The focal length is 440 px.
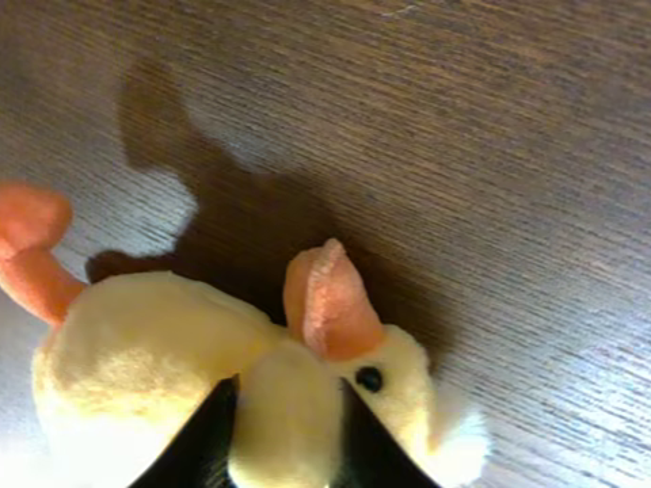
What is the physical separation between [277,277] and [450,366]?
6.1cm

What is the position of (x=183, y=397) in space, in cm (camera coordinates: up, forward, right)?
(-3.6, 10.0, -3.3)

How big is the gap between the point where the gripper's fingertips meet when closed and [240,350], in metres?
0.018

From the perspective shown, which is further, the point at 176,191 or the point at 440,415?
the point at 176,191

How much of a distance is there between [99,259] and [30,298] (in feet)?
0.197

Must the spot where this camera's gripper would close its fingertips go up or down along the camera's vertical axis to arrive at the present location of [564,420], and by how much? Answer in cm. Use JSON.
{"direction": "down", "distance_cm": 1.9}

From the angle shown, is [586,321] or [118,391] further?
[586,321]

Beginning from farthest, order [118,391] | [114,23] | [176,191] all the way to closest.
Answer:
[176,191] > [114,23] > [118,391]

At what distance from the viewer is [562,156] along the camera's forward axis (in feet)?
0.344

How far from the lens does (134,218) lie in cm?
15.2

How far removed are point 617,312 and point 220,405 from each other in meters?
0.102

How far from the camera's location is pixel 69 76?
13.3cm

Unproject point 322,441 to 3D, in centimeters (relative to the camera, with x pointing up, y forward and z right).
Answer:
(-3.5, 7.8, -0.1)

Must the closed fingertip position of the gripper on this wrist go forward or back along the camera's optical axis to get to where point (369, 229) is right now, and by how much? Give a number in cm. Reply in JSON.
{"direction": "forward", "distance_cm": 3.2}

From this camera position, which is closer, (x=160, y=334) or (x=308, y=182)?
(x=160, y=334)

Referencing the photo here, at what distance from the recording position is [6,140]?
153 millimetres

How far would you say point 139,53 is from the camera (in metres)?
0.123

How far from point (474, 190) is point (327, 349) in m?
0.054

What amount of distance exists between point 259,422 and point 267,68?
0.283ft

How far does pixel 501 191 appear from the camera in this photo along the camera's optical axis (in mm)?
112

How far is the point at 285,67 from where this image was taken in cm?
11.3

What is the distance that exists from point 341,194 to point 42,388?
9.3 centimetres

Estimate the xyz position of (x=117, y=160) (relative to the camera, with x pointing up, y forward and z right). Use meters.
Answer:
(0.028, 0.142, -0.070)

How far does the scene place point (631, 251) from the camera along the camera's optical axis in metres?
0.110

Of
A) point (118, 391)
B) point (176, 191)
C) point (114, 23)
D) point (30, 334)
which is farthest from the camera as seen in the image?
point (30, 334)

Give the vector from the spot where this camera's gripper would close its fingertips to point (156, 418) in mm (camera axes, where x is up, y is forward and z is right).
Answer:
(-7, 6, -31)

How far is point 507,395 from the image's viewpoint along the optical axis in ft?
0.455
